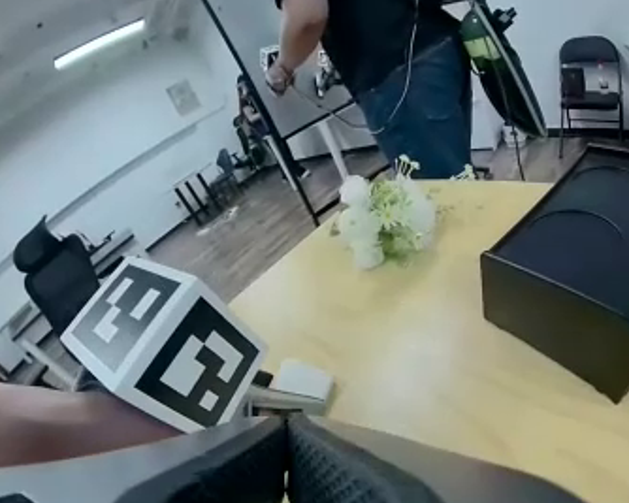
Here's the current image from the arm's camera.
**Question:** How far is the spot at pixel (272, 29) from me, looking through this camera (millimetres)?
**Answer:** about 1263 millimetres

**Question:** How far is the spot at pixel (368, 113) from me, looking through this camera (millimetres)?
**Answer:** about 926 millimetres

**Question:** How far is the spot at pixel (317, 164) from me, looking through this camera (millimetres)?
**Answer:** about 4386 millimetres

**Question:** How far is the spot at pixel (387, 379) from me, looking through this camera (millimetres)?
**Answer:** about 264 millimetres

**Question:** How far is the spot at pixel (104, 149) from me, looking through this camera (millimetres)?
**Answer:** about 4108 millimetres

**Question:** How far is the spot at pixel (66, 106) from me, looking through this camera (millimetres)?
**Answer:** about 3595 millimetres

